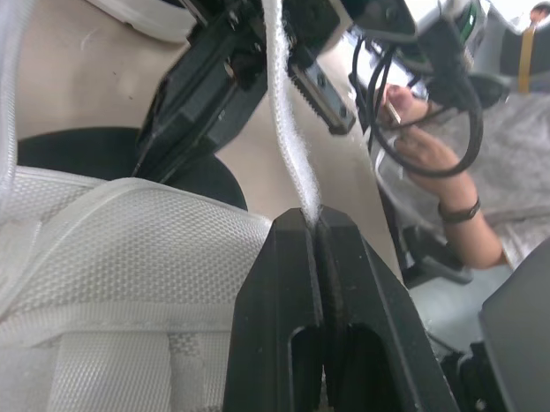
* **depth offset the spot at pixel (362, 209) relative to the spot at pixel (46, 209):** 18 cm
* **how much farther the spot at pixel (153, 348) is than the spot at pixel (368, 293):** 2 cm
* **farther from camera (the spot at pixel (46, 326) vs the spot at pixel (499, 243)):** the spot at pixel (499, 243)
* **the spot at pixel (377, 260) depth estimate:** 7 cm
